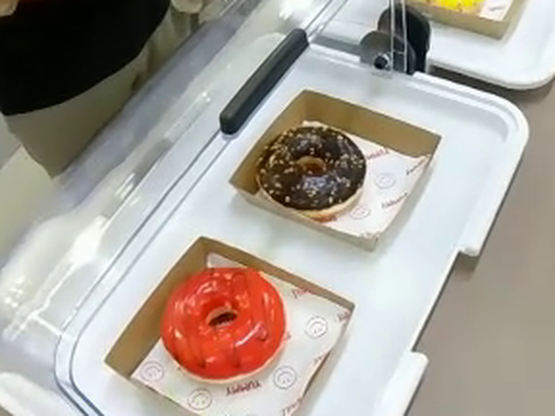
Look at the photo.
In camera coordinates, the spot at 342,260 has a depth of 56 centimeters.
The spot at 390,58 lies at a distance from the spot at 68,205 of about 36 centimeters.
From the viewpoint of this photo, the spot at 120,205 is 39 centimeters away.
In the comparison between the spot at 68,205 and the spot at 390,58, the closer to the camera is the spot at 68,205.
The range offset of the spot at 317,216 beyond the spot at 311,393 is 8 centimeters.
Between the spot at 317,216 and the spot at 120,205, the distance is 22 centimeters.
